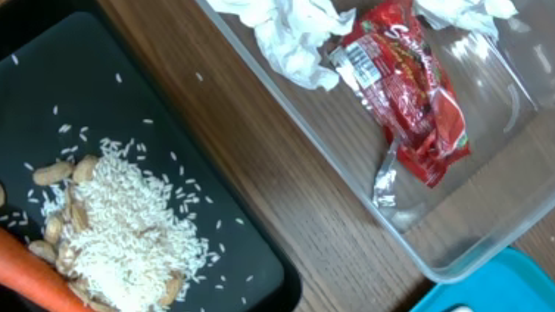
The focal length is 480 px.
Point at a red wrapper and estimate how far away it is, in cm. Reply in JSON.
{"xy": [387, 65], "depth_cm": 34.8}
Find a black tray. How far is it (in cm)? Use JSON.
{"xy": [37, 72], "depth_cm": 33.0}
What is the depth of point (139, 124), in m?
0.344
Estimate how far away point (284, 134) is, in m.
0.365
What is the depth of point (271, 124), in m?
0.362
